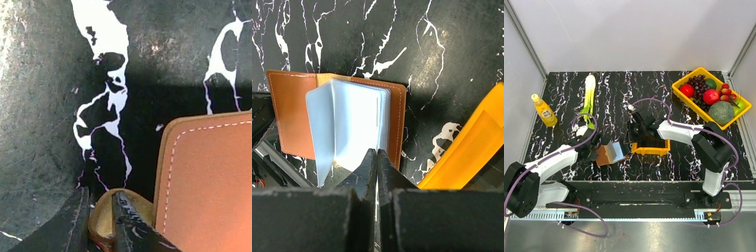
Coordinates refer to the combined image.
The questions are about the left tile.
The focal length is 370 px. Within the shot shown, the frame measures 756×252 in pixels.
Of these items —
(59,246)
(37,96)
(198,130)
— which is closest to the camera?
(59,246)

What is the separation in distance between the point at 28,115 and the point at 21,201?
3.8 centimetres

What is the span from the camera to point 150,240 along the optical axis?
0.091m

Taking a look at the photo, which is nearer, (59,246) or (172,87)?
(59,246)

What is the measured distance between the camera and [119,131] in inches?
5.68

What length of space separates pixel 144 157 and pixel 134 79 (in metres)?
0.032

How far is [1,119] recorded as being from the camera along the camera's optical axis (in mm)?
138

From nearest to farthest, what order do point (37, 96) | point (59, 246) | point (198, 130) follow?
point (59, 246) < point (198, 130) < point (37, 96)

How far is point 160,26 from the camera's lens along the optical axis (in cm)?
13.4

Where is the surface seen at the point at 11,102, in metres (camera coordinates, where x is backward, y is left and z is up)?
(-0.137, 0.043, 0.009)

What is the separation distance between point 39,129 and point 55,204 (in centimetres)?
3.4

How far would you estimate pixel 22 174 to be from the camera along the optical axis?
146 millimetres

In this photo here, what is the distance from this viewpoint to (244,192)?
0.136 meters

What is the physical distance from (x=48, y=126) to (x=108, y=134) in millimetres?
23

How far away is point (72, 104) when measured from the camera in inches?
5.48

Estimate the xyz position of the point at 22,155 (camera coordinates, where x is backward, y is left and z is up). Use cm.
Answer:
(-14.4, 4.1, -1.1)

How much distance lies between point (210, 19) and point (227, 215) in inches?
2.77

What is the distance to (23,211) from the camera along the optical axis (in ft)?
0.496

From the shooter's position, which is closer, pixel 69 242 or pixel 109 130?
pixel 69 242

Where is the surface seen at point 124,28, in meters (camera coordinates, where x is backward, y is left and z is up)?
(-0.133, 0.001, 0.034)

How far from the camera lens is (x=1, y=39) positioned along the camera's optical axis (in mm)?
129

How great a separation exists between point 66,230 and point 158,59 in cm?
7.2

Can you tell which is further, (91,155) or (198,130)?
(91,155)
